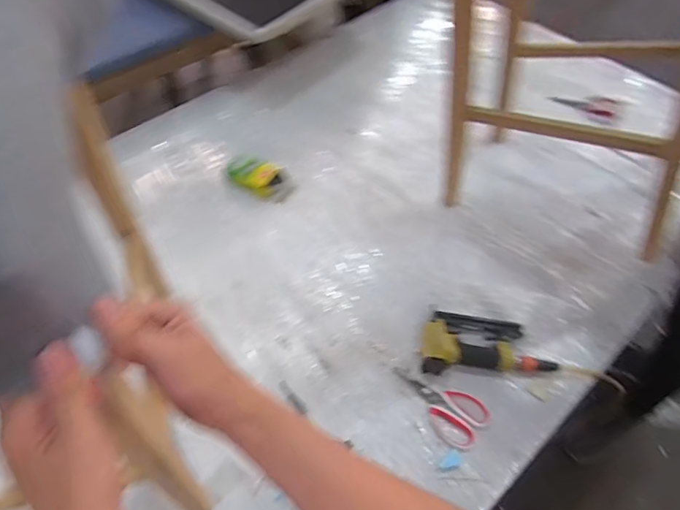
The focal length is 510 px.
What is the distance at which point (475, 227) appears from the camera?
3.785 feet

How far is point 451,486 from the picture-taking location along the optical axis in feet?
2.681

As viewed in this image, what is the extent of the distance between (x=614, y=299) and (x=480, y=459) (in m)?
0.482

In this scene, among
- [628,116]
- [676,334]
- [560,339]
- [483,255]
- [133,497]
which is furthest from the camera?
[676,334]

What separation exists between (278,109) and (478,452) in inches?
40.32

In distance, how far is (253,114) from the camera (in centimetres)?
144.5

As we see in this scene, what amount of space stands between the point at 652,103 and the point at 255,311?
3.883 feet

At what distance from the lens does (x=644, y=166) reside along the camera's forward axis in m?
1.198

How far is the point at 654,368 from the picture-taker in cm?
158.0

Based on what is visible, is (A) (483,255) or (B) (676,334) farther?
(B) (676,334)

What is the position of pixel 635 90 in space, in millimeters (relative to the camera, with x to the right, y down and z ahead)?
(799, -442, 1406)

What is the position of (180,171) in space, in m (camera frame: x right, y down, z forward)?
(-0.389, -0.202, 1.246)

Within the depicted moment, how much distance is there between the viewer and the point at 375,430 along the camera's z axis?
0.866 metres

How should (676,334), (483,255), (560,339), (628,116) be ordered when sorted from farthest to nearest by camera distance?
(676,334) → (628,116) → (483,255) → (560,339)

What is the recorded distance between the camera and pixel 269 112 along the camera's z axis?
1432 mm

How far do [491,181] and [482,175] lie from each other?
0.025 meters

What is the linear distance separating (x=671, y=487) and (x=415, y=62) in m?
1.440

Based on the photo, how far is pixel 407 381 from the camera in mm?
933

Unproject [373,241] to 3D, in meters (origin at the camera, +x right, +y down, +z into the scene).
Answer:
(0.072, -0.028, 1.104)

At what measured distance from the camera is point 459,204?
1.190 meters

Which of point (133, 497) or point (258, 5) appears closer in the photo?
point (133, 497)

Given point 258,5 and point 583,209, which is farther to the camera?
point 258,5

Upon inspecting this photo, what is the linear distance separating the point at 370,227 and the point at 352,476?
2.604 feet
